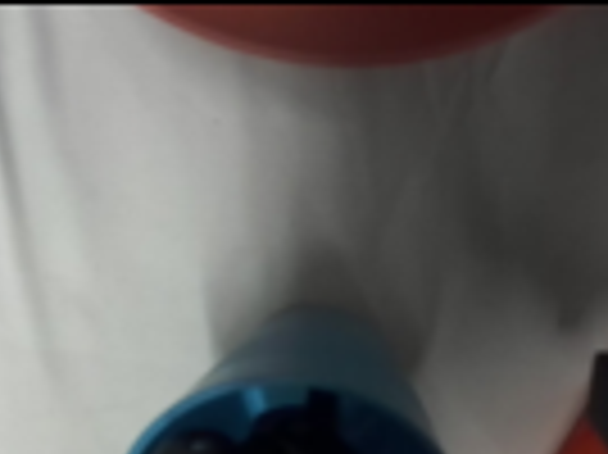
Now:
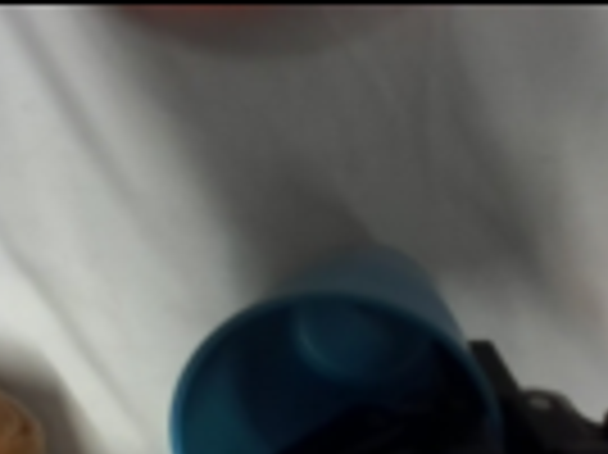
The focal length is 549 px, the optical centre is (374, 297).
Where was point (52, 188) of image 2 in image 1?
out of view
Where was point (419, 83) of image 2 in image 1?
[398, 176]
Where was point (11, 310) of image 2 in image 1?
out of view
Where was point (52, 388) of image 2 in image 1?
out of view
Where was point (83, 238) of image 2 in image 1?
out of view
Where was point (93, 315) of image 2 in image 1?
out of view
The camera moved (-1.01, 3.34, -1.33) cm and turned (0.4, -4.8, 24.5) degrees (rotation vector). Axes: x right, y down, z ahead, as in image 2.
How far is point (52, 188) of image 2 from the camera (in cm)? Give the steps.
Match in image 1: out of view, so can't triangulate
Depth ≈ 19.6 cm
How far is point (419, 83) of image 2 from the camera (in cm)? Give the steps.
Match in image 1: (398, 176)
Lens distortion: small
With the camera's turn undone = (398, 176) rotated by (-0.4, 4.8, -24.5) degrees = (391, 171)
Parallax in y = 171 − 83 = 88 px
Pixels from centre = 171 − 297 = -126 px
Depth = (focal length × move down − pixels from centre × move ahead) ÷ parallax = (549 × 3.34 − (-126) × (-1.33)) ÷ 88 = (1833.66 − 167.58) ÷ 88 = 1666.08 ÷ 88 = 18.9 cm
